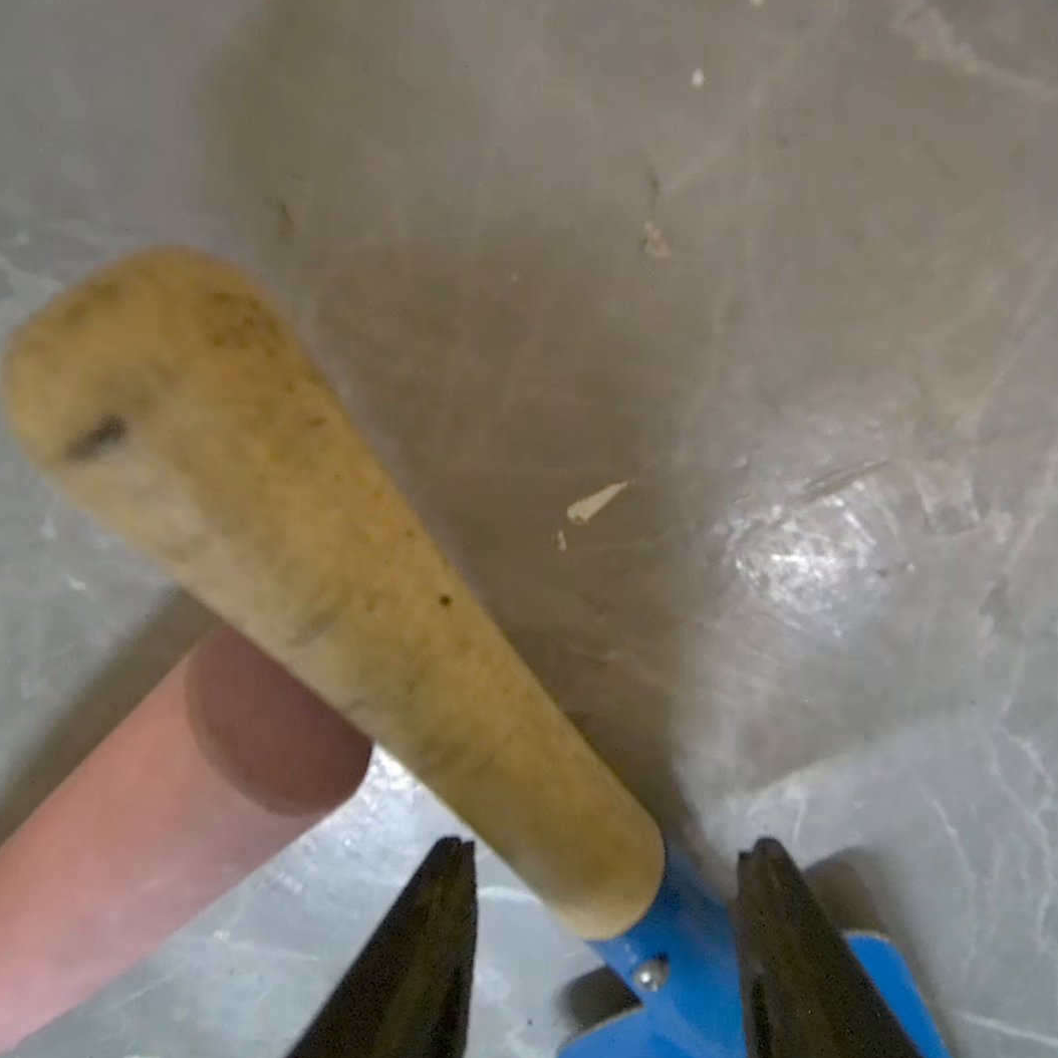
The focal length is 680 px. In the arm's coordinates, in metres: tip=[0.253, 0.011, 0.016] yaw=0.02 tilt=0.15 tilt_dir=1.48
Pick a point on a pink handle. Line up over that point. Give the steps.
Pink handle: pixel (230, 759)
Spot straight below the gripper: (599, 875)
Gap right in the image: about -0.042 m
Gap up in the image: about 0.028 m
Image right, in the arm's axes = (cos(yaw), sin(yaw)) = (cos(0.02), sin(0.02)) = (1.000, 0.020)
Image up, in the arm's axes = (-sin(yaw), cos(yaw)) = (-0.020, 1.000)
Move = gap right * image right + gap up * image up = -0.042 * (1.000, 0.020) + 0.028 * (-0.020, 1.000) = (-0.043, 0.027) m
Goal = tip + move = (0.253, 0.011) + (-0.043, 0.027) = (0.210, 0.038) m
Length of the move = sqrt((-0.043)^2 + 0.027^2) = 0.051 m
Lined up already (within 0.02 m)? 0.051 >= 0.02, so no
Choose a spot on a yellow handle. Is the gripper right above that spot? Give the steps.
Yellow handle: pixel (177, 413)
Spot straight below the gripper: (599, 875)
Gap right in the image: about -0.034 m
Gap up in the image: about 0.067 m
Image right, in the arm's axes = (cos(yaw), sin(yaw)) = (cos(0.02), sin(0.02)) = (1.000, 0.020)
Image up, in the arm's axes = (-sin(yaw), cos(yaw)) = (-0.020, 1.000)
Move = gap right * image right + gap up * image up = -0.034 * (1.000, 0.020) + 0.067 * (-0.020, 1.000) = (-0.035, 0.066) m
Goal = tip + move = (0.253, 0.011) + (-0.035, 0.066) = (0.218, 0.077) m
Length of the move = sqrt((-0.035)^2 + 0.066^2) = 0.075 m
Lined up (within 0.02 m)? 0.075 >= 0.02, so no
